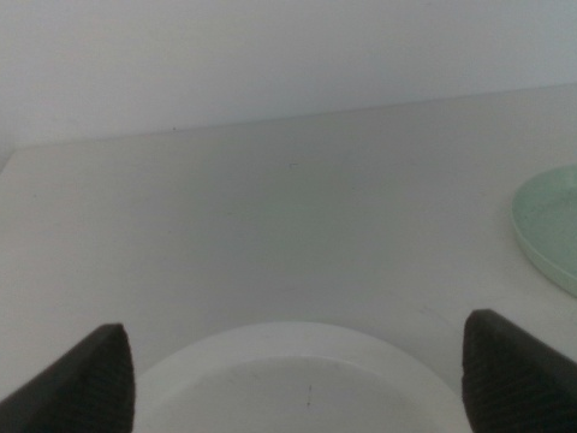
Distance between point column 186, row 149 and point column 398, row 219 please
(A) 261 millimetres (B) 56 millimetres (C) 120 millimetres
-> A
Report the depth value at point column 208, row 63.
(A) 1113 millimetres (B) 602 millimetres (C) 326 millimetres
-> B
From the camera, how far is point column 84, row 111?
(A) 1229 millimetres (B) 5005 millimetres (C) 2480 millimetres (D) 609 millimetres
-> D
